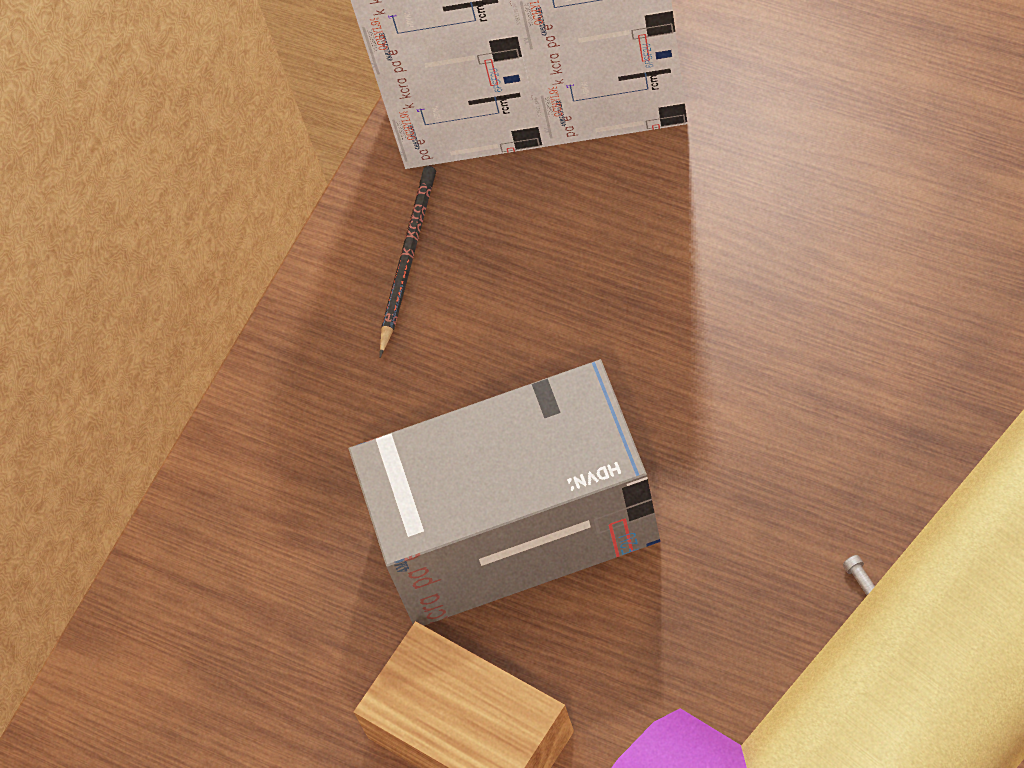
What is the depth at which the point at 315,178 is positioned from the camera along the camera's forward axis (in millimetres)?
1933

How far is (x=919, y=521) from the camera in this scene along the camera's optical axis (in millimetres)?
1128

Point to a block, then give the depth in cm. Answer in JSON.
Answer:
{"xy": [459, 710], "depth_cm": 107.6}

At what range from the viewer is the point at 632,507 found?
3.610ft

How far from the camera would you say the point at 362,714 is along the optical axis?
1.082 m

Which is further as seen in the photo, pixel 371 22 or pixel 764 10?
pixel 764 10

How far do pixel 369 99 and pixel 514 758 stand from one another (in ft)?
4.655

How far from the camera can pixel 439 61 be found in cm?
119.1

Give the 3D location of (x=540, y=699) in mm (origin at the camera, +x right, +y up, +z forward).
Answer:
(13, -146, 1073)

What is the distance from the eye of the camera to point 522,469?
1087 millimetres

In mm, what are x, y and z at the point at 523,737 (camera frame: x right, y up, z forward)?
(5, -163, 1065)

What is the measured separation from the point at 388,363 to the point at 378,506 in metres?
0.143

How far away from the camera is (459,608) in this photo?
3.720 ft

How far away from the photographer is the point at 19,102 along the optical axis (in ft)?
4.915

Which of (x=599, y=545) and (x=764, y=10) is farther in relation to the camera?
(x=764, y=10)

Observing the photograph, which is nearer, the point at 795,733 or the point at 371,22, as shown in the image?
the point at 795,733

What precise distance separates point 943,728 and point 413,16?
64.6 cm

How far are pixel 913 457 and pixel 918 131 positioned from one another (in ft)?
0.640
